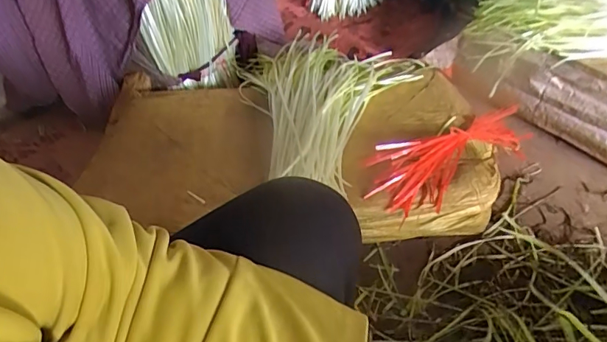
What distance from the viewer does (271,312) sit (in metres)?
0.294

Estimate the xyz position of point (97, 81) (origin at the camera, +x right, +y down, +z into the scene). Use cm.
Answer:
(-42.9, -18.7, 95.5)

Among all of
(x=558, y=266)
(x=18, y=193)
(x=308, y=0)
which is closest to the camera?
(x=18, y=193)

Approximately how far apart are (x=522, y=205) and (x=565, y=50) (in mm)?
323

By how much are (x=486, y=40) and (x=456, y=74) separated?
12.3 centimetres

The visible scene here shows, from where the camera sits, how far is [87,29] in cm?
95.6

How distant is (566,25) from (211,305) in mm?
923

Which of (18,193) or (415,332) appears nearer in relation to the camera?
(18,193)

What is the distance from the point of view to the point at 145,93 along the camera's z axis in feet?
2.901

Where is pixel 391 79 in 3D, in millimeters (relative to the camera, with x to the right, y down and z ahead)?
(173, -180, 900)

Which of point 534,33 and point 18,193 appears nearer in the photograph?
point 18,193

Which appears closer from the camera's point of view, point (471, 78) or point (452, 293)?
point (452, 293)

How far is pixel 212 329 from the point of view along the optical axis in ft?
0.906

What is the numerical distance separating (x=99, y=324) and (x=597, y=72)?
3.104ft

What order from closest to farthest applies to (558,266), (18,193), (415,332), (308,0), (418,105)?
(18,193) → (415,332) → (558,266) → (418,105) → (308,0)

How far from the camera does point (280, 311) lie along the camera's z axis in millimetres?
298

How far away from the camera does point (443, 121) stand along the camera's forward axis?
2.684 feet

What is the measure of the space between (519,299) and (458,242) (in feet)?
0.436

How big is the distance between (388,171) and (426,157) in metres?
0.066

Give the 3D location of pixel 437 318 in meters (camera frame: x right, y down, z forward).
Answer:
(0.203, 0.223, 0.691)

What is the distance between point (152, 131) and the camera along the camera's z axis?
0.861 m

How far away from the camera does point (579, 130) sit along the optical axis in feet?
2.938

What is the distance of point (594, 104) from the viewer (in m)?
0.854
